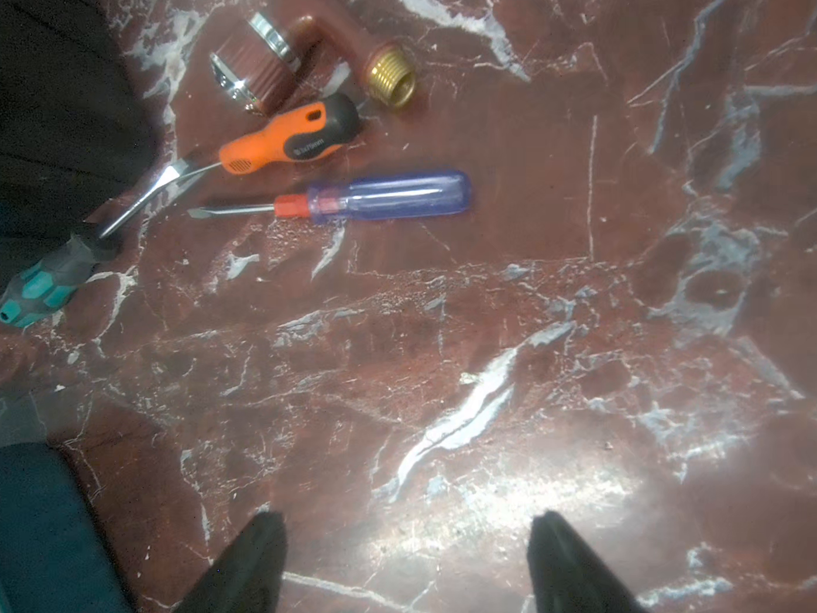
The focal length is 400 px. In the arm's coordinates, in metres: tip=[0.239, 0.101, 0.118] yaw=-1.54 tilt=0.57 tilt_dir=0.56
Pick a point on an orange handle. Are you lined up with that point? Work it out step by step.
Orange handle: at (306, 134)
Where the gripper would land: (473, 419)
Error right in the image ≈ -0.079 m
Error up in the image ≈ 0.132 m
Image right, in the arm's axes = (cos(yaw), sin(yaw)) = (cos(-1.54), sin(-1.54)) = (0.031, -1.000)
Image up, in the arm's axes = (-sin(yaw), cos(yaw)) = (1.000, 0.031)
Move = error right × image right + error up × image up = -0.079 × (0.031, -1.000) + 0.132 × (1.000, 0.031) = (0.130, 0.083) m
Target = tip + move = (0.239, 0.101) + (0.130, 0.083) = (0.369, 0.184) m
Length of the move = √(0.130² + 0.083²) = 0.154 m
Lined up (within 0.02 m)? 0.154 ≥ 0.02, so no
